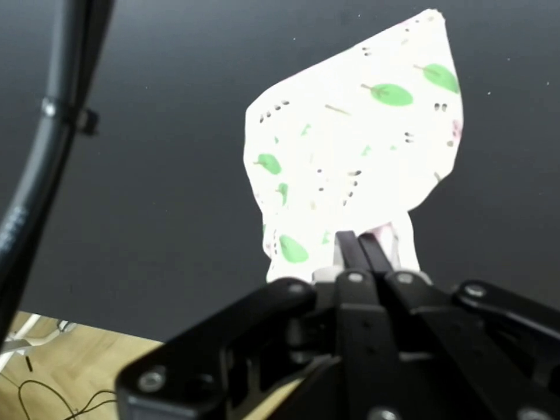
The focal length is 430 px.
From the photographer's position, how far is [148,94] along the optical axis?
49.3 centimetres

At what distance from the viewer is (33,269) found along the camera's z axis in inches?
24.84

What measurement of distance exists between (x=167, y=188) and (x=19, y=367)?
1892mm

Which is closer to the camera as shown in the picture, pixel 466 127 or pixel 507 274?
pixel 466 127

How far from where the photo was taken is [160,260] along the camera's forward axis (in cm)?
55.3

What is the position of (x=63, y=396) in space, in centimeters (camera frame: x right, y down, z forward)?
(-95.8, 82.8, 189.0)

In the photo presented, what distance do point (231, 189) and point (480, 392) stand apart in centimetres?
43.0

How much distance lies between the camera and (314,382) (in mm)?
89

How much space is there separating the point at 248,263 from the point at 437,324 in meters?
0.42

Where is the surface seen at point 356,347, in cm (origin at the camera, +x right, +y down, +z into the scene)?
(1.6, 2.9, 9.0)

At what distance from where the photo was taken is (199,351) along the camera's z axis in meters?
0.09

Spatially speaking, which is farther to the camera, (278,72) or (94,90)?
(94,90)

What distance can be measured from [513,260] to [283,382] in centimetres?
37.7

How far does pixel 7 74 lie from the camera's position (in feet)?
1.79

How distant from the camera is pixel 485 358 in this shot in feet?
0.28

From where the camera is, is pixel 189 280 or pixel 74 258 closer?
pixel 189 280

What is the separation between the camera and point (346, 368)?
0.08 meters

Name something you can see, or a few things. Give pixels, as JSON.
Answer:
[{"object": "thick black cable", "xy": [30, 193]}]
